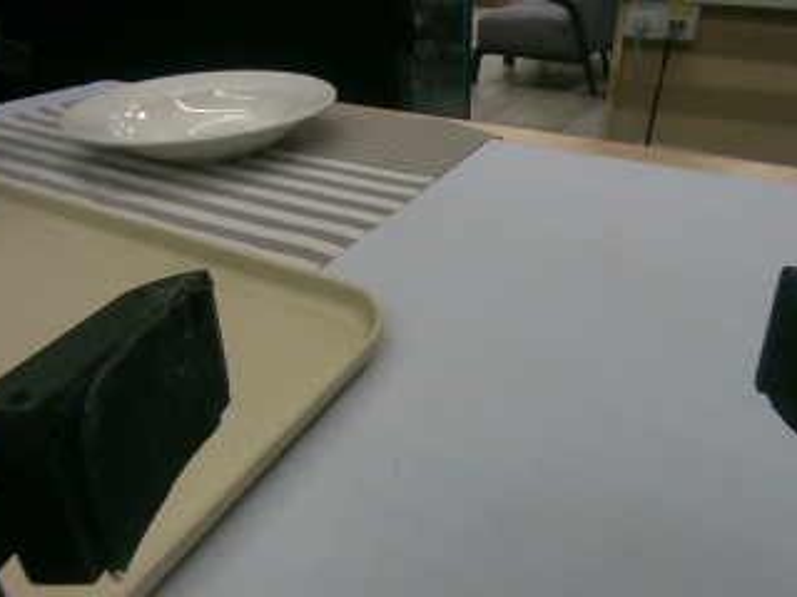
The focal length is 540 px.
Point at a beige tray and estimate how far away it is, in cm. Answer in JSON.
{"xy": [287, 327], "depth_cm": 25.1}
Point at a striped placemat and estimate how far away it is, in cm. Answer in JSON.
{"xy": [337, 170], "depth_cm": 41.5}
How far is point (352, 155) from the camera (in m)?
0.442
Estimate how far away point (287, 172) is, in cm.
41.2
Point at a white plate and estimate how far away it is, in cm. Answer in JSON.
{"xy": [198, 113], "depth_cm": 50.4}
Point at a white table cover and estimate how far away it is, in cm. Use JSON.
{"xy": [621, 374], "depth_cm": 22.8}
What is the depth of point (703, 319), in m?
0.259
